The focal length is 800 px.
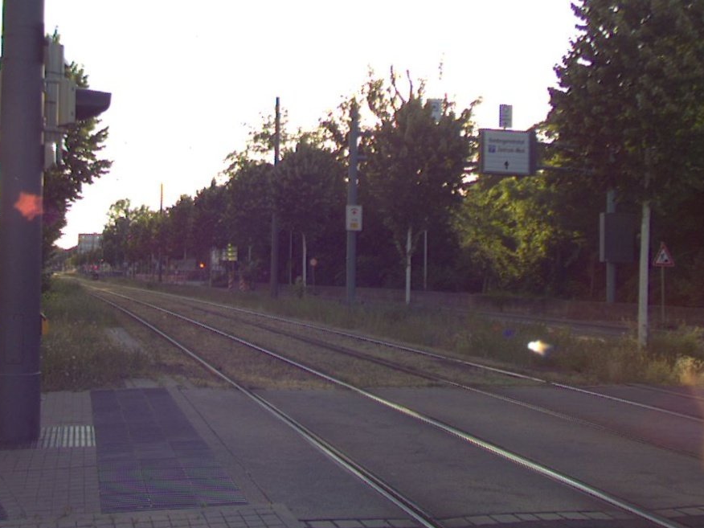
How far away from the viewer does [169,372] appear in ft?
35.9

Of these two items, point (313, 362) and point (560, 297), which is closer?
point (313, 362)

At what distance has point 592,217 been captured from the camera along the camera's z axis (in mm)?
37094

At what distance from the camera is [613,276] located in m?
40.4

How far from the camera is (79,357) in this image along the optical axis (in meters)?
10.0

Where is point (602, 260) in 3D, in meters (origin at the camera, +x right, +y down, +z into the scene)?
(9.56, -0.14, 33.77)

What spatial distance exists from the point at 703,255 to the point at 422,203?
12.9m

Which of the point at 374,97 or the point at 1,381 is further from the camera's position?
the point at 374,97

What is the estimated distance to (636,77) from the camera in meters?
14.8

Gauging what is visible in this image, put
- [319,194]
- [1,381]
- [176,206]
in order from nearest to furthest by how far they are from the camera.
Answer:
[1,381] < [319,194] < [176,206]

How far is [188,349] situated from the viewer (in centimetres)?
1544

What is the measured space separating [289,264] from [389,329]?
54455mm

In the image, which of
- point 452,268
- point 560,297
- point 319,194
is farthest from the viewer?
point 452,268

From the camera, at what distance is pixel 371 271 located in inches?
2300

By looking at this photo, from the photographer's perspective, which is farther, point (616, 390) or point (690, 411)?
point (616, 390)

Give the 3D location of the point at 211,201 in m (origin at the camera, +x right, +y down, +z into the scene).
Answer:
(-9.28, -4.02, 52.10)

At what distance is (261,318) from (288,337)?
7.86m

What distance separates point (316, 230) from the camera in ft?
111

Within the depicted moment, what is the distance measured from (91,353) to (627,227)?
27.6 metres

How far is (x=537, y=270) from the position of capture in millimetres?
42436

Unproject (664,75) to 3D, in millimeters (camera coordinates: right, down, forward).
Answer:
(5241, -3176, 14944)

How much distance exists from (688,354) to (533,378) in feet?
15.2

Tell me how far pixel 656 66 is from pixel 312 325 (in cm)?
1279
